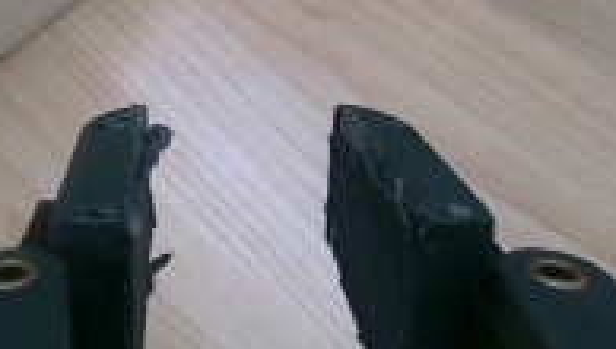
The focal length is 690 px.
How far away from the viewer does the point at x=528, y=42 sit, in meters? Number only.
0.244

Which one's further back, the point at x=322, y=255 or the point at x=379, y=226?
point at x=322, y=255

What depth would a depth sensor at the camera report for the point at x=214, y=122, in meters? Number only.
0.231

